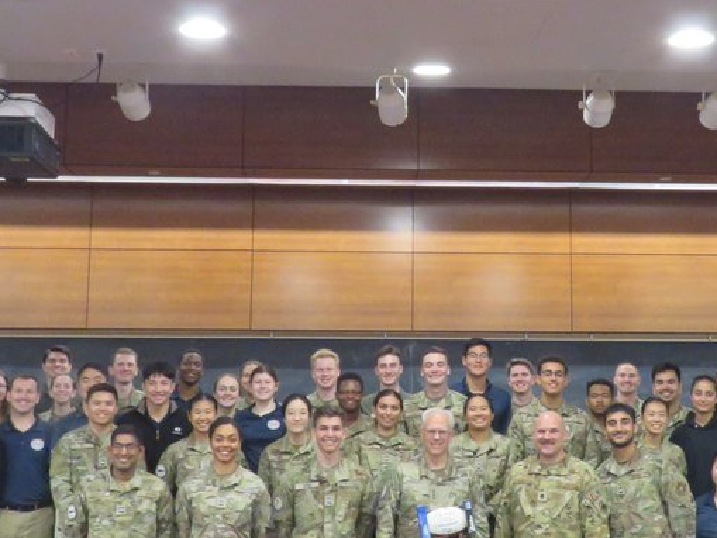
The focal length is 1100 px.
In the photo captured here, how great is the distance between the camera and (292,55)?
22.7 feet

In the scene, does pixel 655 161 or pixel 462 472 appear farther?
pixel 655 161

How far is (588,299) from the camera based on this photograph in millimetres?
8267

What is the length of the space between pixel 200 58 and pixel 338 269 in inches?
80.1

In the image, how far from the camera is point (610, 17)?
19.5ft

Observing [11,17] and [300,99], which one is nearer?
[11,17]

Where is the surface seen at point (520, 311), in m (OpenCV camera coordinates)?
(1.23, 0.32, 8.25)

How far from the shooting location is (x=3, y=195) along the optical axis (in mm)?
8529

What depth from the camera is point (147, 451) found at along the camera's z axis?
6.31 m

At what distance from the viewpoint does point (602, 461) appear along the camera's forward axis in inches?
229

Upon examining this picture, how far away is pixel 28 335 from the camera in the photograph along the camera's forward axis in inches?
334

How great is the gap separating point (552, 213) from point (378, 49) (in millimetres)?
2299

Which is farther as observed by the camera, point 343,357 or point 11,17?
point 343,357

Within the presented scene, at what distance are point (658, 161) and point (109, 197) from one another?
409 cm

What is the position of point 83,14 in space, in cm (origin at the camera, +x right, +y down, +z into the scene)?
(-151, -141, 621)

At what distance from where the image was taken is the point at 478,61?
22.8 feet

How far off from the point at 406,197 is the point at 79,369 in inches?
109

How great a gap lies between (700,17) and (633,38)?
488 millimetres

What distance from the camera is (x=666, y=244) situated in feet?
27.3

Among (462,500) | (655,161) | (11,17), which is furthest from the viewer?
(655,161)

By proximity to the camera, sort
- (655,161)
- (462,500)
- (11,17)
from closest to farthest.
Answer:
(462,500), (11,17), (655,161)

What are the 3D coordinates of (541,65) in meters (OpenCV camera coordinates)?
(1.18, -1.31, 7.01)

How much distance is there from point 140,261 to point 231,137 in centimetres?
125
